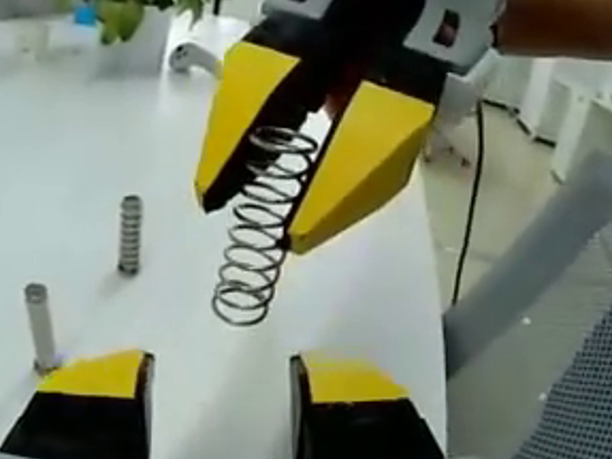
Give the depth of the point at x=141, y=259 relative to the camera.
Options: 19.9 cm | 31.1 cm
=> 31.1 cm
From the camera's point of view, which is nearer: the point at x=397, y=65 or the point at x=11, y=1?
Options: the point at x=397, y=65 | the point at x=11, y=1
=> the point at x=397, y=65
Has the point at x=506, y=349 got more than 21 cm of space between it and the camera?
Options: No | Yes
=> Yes
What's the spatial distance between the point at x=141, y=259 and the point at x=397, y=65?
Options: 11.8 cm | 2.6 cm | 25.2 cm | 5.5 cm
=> 25.2 cm
